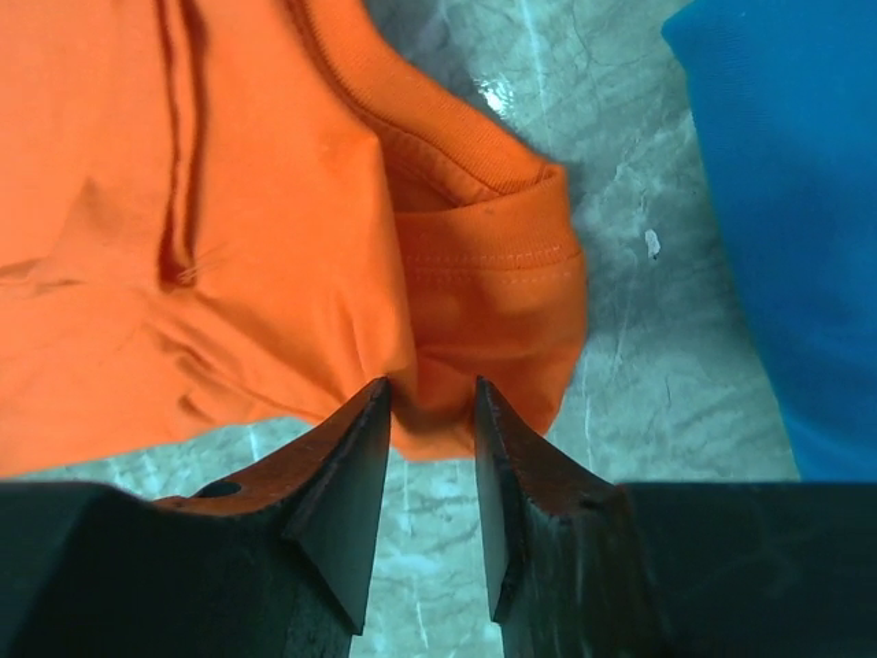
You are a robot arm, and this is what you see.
Can you confirm the jaws are lined up with the sleeve cuff at (500,254) to within 0.6 inches? Format: JSON
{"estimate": false}
